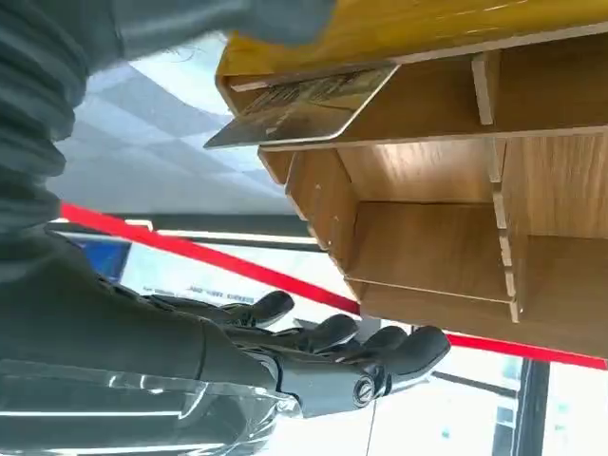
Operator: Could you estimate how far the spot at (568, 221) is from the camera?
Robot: About 0.208 m
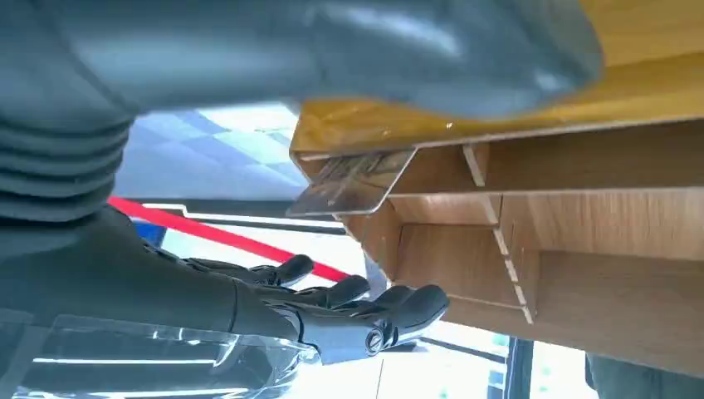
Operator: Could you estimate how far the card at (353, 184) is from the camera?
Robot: About 0.155 m
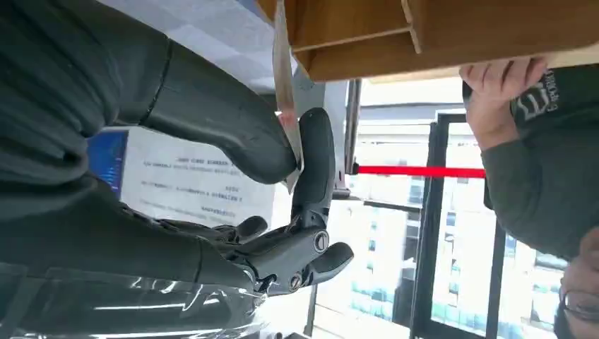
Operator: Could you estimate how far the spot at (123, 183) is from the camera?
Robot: About 4.604 m
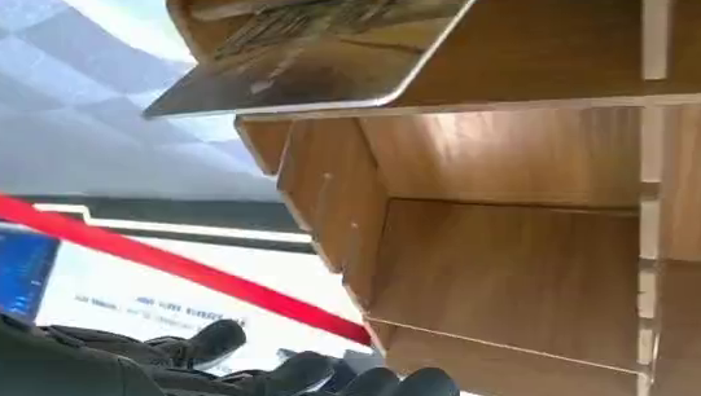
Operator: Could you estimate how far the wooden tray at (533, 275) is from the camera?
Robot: About 0.217 m
